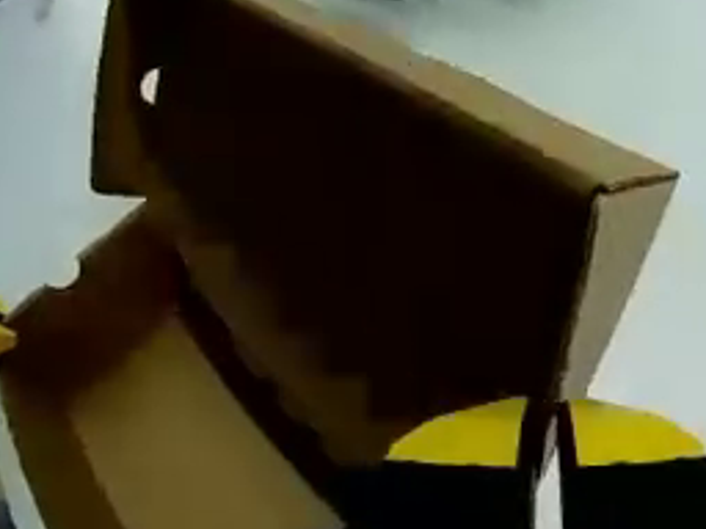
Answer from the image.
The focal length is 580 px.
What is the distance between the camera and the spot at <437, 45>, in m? 0.555 m
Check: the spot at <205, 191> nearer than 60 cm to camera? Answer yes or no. yes
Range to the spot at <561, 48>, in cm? 50.1 cm
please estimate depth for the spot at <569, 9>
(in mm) 541 mm
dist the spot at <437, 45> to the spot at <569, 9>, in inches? 6.0 in
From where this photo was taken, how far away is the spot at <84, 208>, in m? 0.542 m
